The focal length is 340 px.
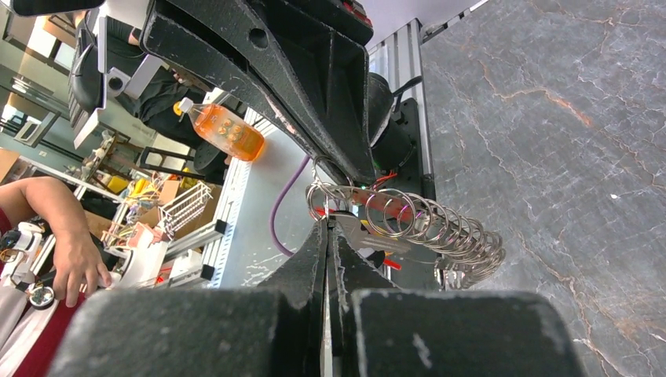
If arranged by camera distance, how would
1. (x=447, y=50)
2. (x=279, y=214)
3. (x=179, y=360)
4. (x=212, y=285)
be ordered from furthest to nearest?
(x=212, y=285) > (x=279, y=214) > (x=447, y=50) > (x=179, y=360)

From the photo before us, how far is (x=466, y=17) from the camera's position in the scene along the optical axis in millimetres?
535

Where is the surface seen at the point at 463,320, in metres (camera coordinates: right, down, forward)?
(0.012, 0.012, 0.032)

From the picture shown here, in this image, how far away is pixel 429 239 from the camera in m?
0.182

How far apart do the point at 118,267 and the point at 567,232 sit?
937 mm

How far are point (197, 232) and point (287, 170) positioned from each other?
0.957 ft

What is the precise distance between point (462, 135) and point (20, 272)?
90.9 centimetres

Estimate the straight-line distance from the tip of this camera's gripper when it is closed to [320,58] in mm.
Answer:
87

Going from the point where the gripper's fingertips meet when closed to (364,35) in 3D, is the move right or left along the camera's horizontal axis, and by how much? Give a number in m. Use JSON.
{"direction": "right", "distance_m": 0.019}

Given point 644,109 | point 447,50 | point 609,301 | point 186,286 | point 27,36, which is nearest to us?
point 609,301

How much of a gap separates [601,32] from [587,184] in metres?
0.184

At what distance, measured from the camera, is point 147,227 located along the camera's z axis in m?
2.733

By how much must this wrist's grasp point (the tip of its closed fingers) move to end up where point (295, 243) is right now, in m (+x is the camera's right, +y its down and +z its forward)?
(-0.057, 0.072, 0.414)

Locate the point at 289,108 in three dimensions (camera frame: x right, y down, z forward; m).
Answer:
(-0.019, -0.037, 0.156)

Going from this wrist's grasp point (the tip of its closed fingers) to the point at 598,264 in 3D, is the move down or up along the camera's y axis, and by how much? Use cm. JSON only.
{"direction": "down", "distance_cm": 4.3}

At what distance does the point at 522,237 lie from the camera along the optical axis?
32.0 cm

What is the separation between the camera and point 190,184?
9.206 feet

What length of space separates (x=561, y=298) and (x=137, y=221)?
3149mm

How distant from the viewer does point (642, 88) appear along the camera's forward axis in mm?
308

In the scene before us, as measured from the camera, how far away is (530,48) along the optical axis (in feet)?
1.368

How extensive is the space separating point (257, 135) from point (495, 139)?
565mm

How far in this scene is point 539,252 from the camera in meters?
0.305

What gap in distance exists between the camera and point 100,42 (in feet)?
1.581

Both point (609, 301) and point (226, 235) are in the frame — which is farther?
point (226, 235)

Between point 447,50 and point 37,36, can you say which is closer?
point 447,50

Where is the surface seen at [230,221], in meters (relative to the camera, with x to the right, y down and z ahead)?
(-0.228, 0.073, 0.769)

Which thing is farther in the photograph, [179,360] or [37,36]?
[37,36]
